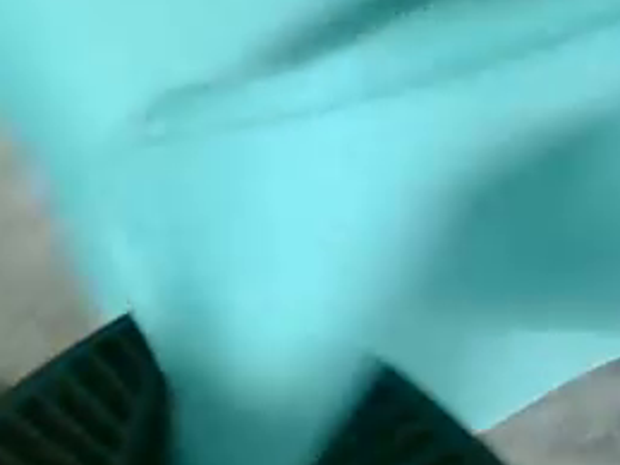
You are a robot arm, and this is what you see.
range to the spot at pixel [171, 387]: 12.3cm
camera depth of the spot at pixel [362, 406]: 11.6cm
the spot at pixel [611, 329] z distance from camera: 18.0cm
